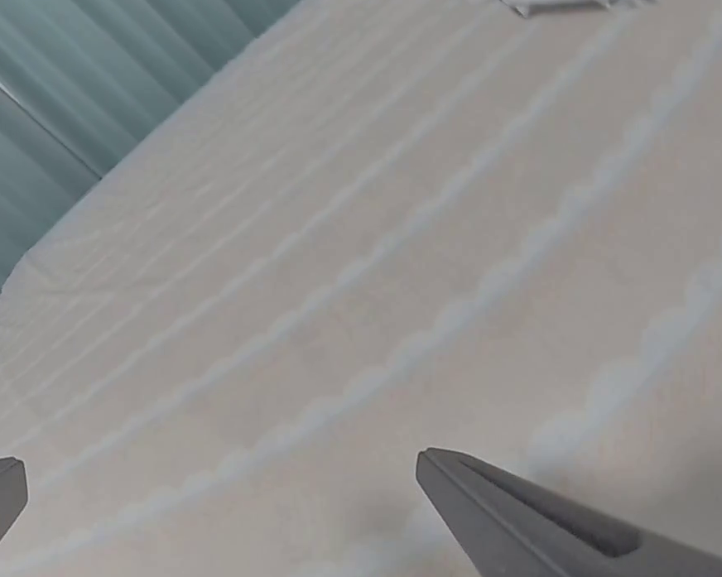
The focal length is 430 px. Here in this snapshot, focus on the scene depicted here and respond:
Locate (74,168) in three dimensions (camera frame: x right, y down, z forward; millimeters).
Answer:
(-1042, -449, 1313)

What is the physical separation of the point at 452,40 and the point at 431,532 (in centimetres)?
40.9

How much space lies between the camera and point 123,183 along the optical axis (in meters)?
0.857

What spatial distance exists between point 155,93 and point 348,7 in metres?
0.947

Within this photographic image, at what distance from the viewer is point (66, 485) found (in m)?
0.275

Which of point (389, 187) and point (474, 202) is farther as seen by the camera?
point (389, 187)

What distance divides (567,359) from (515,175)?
11.8cm

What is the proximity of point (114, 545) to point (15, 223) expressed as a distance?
1.695 m

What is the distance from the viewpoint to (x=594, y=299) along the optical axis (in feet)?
0.612

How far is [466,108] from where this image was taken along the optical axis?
317 mm

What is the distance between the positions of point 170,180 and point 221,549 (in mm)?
590

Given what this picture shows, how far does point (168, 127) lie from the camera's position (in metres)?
0.975

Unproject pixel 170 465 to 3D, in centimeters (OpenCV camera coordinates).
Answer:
(-11.4, 11.6, 24.5)

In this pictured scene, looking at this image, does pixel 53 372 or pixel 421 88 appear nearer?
pixel 421 88

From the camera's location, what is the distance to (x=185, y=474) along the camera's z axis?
235 mm

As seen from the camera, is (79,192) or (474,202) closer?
(474,202)

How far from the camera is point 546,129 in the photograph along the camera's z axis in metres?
0.259

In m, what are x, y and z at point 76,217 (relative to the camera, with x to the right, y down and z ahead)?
(-0.744, -0.186, 0.959)

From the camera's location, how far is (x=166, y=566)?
19.7cm

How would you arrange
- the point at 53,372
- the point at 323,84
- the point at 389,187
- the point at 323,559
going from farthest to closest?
the point at 323,84
the point at 53,372
the point at 389,187
the point at 323,559

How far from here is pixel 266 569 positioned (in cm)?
17.8

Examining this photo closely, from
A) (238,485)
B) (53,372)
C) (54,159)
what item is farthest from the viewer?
(54,159)

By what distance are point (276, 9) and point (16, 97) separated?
998 millimetres
